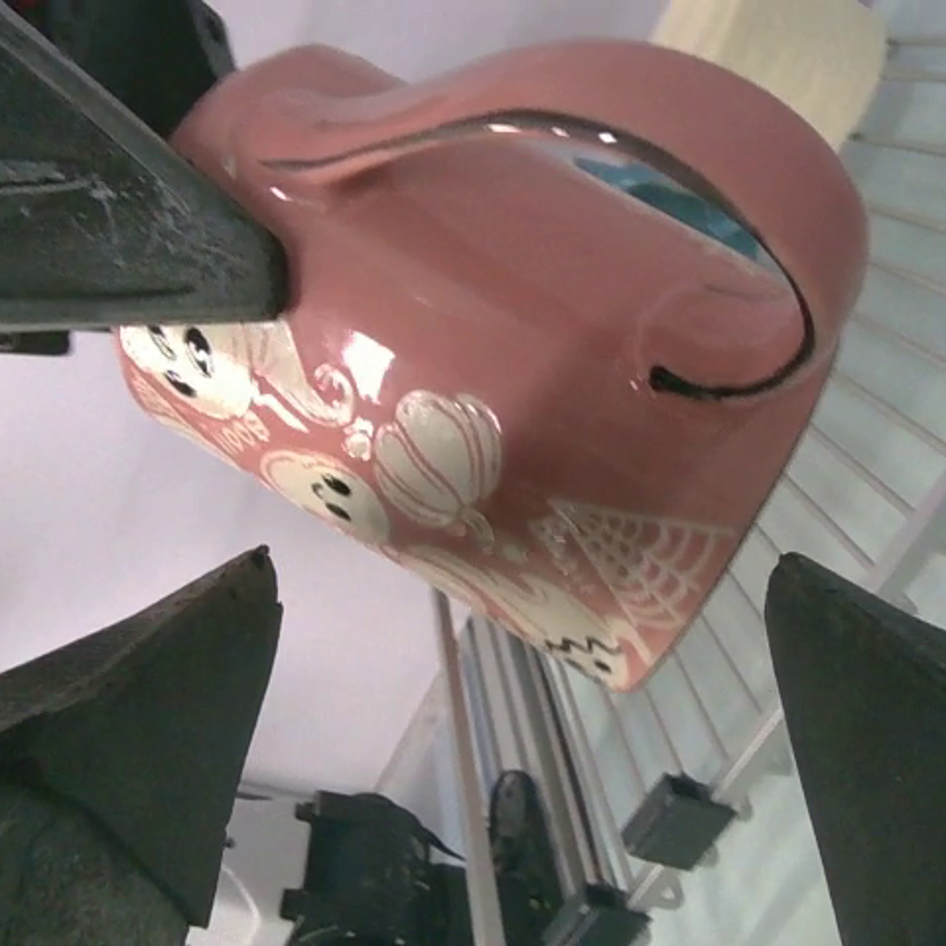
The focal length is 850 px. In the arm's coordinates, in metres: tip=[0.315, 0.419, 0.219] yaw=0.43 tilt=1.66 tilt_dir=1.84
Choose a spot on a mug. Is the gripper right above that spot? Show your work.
Mug: at (513, 375)
Spot straight below the gripper: (520, 569)
Gap right in the picture ≈ 0.032 m
Gap up in the picture ≈ 0.006 m
Picture right, in the arm's axes = (cos(yaw), sin(yaw)) = (cos(0.43), sin(0.43)) = (0.909, 0.417)
Picture up, in the arm's axes = (-sin(yaw), cos(yaw)) = (-0.417, 0.909)
Move = gap right × picture right + gap up × picture up = 0.032 × (0.909, 0.417) + 0.006 × (-0.417, 0.909) = (0.027, 0.019) m
New position = tip + move = (0.315, 0.419) + (0.027, 0.019) = (0.342, 0.438) m
Length of the move = √(0.027² + 0.019²) = 0.033 m
Lined up (within 0.02 m)? 0.033 ≥ 0.02, so no
